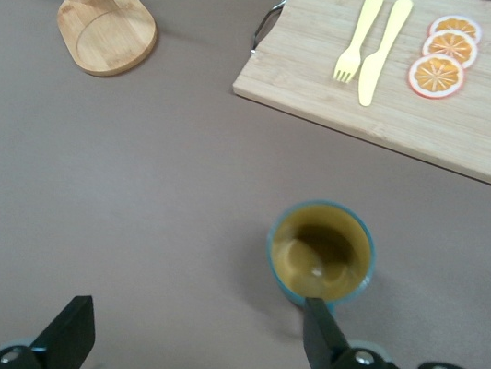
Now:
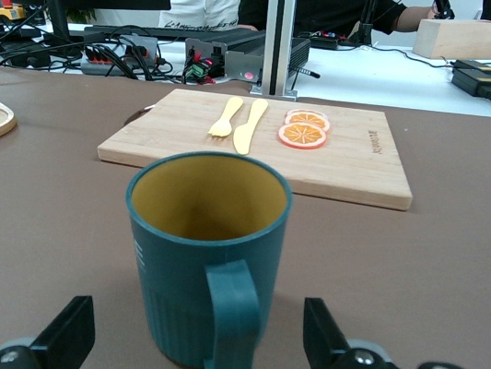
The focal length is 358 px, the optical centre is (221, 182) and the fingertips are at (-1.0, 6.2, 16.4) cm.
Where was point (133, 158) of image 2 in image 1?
[263, 99]
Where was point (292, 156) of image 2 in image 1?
[414, 111]
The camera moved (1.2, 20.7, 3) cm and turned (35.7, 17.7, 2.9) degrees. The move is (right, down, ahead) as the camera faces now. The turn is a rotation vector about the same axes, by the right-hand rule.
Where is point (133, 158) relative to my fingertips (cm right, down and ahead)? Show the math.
Same point in image 1: (263, 99)
Lens distortion: small
Corrected for the turn = (263, 99) rotated by (-35.7, -17.7, -2.9) degrees = (148, 335)
Shift in y = 335 - 158 = 177 px
Pixels from centre = 335 - 182 = 153 px
Depth = (focal length * move down - pixels from centre * move ahead) / shift = (358 * 20.7 - 153 * 3) / 177 = (7410.6 - 459) / 177 = 6951.6 / 177 = 39.3 cm
Right of the camera = (x - centre x) * depth / focal length = (133 - 221) * 39.3 / 358 = -9.7 cm
Down from the camera = (y - centre y) * depth / focal length = (158 - 182) * 39.3 / 358 = -2.6 cm
From the fingertips = (right, down, depth) - fingertips = (-9.7, -2.6, 39.3) - (-1.0, 6.2, 16.4) = (-8.7, -8.8, 22.9) cm
Between the fingers? no
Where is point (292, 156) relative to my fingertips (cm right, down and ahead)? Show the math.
Same point in image 1: (414, 111)
Lens distortion: small
Corrected for the turn = (414, 111) rotated by (-35.7, -17.7, -2.9) degrees = (296, 335)
Shift in y = 335 - 156 = 179 px
Pixels from centre = 335 - 182 = 153 px
Depth = (focal length * move down - pixels from centre * move ahead) / shift = (358 * 20.7 - 153 * 3) / 179 = (7410.6 - 459) / 179 = 6951.6 / 179 = 38.8 cm
Right of the camera = (x - centre x) * depth / focal length = (292 - 221) * 38.8 / 358 = 7.7 cm
Down from the camera = (y - centre y) * depth / focal length = (156 - 182) * 38.8 / 358 = -2.8 cm
From the fingertips = (right, down, depth) - fingertips = (7.7, -2.8, 38.8) - (-1.0, 6.2, 16.4) = (8.7, -9.0, 22.4) cm
Between the fingers? no
